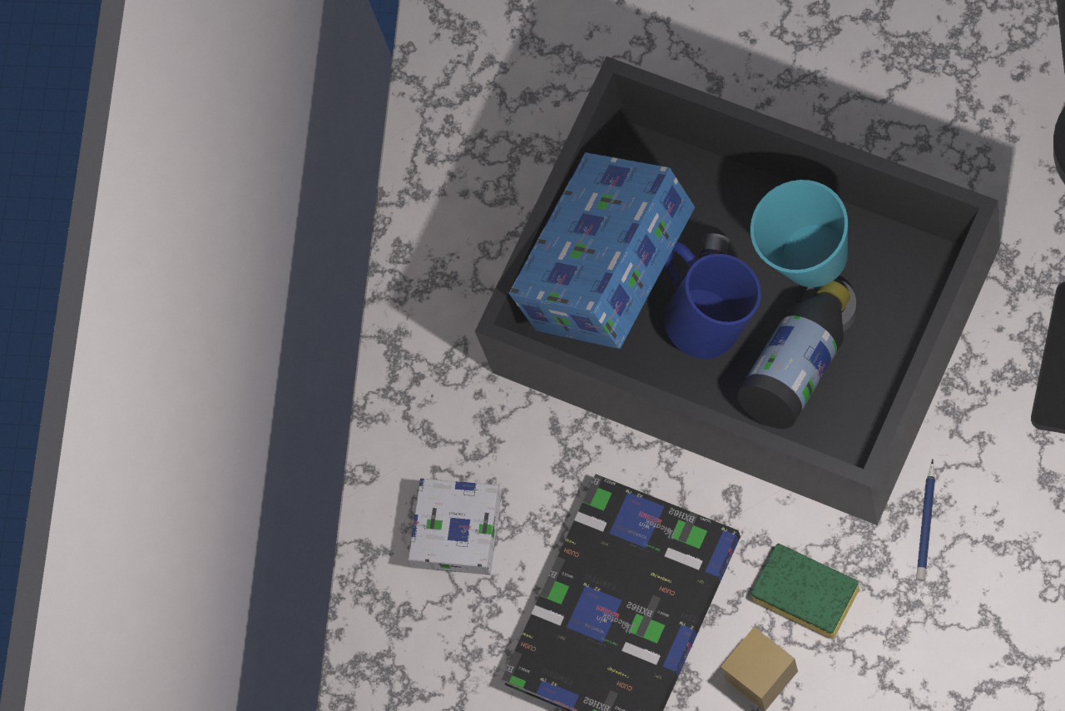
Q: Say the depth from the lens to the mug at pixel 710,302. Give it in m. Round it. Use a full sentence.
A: From the viewpoint of this photo, the mug at pixel 710,302 is 3.5m away.
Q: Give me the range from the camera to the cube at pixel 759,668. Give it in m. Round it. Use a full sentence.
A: From the viewpoint of this photo, the cube at pixel 759,668 is 3.3m away.
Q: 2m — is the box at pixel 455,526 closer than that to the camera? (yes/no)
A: No.
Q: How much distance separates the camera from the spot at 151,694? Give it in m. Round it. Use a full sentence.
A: The camera is separated from the spot at 151,694 by 3.2m.
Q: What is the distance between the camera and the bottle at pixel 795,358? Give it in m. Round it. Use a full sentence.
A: The bottle at pixel 795,358 lies at roughly 3.4m from the camera.
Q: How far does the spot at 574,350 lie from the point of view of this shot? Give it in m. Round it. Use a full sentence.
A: From the lens, the spot at 574,350 is about 3.5m away.
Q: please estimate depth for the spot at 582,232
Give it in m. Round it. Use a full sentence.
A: The range from the camera to the spot at 582,232 is 3.4m.
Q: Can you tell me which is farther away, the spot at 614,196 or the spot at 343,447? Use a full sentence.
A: Comparing the spot at 614,196 with the spot at 343,447, the object at greater depth is the spot at 343,447.
